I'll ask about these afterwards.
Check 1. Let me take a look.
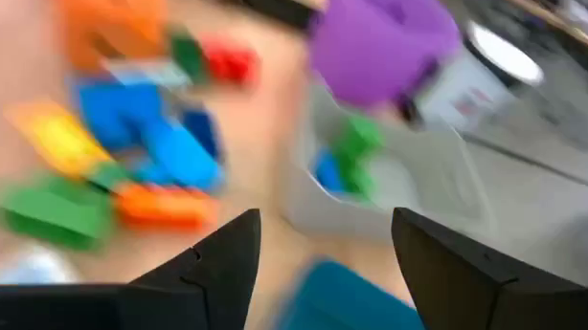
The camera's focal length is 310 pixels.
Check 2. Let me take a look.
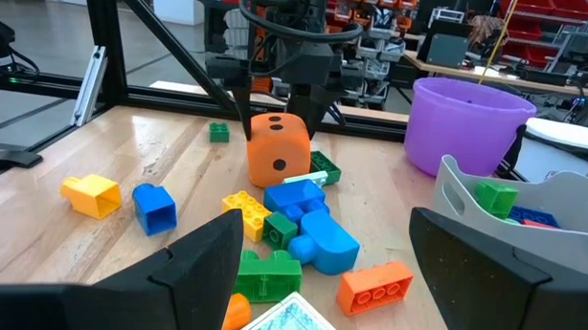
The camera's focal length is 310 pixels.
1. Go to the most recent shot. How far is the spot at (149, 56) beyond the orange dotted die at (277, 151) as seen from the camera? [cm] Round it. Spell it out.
three hundred twenty-nine centimetres
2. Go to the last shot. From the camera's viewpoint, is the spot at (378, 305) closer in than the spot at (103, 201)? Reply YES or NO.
YES
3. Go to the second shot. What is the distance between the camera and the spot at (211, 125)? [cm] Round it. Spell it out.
fifty-two centimetres
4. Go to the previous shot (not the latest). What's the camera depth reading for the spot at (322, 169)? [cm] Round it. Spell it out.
thirty-two centimetres
